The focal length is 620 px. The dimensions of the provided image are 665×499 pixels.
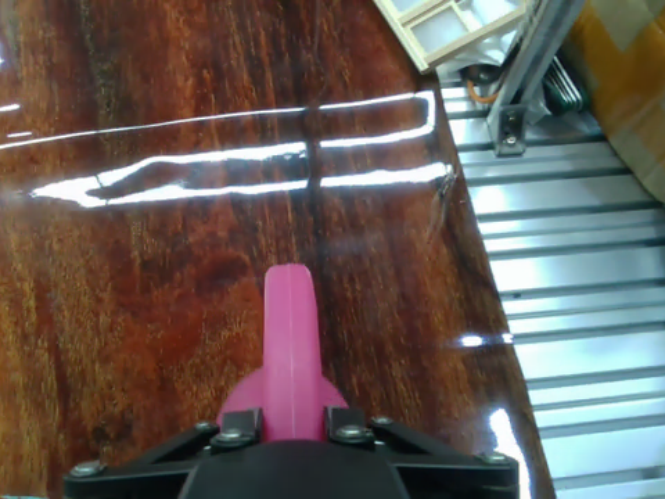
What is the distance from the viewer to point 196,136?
0.616 metres

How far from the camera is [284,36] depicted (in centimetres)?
67.7

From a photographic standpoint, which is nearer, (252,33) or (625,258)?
(625,258)

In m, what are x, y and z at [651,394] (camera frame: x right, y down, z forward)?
(0.270, 0.122, 0.547)

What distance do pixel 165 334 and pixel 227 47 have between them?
320 mm

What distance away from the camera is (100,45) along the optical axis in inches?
25.76

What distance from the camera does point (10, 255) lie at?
55.0cm

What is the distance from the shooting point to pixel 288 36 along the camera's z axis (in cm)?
67.7

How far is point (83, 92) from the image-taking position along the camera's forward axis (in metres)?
0.628

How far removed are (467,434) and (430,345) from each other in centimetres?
7.7

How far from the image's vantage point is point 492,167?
629 mm

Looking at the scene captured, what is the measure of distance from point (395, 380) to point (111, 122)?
37.1cm

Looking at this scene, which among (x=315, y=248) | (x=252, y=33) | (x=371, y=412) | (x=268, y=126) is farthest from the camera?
(x=252, y=33)

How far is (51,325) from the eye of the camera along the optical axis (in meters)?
0.527

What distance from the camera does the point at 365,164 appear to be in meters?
0.618

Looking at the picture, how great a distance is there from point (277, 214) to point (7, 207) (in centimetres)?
25.0

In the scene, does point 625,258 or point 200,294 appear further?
point 625,258

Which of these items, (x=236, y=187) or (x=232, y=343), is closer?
(x=232, y=343)

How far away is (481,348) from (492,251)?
95 millimetres

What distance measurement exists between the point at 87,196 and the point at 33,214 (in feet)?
0.165

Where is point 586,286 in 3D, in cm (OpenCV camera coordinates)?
(23.1, 3.3, 58.4)

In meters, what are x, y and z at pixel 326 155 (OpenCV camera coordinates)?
(-0.006, -0.093, 0.619)

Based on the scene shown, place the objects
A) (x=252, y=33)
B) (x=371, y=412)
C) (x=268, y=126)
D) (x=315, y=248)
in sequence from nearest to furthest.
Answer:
(x=371, y=412), (x=315, y=248), (x=268, y=126), (x=252, y=33)
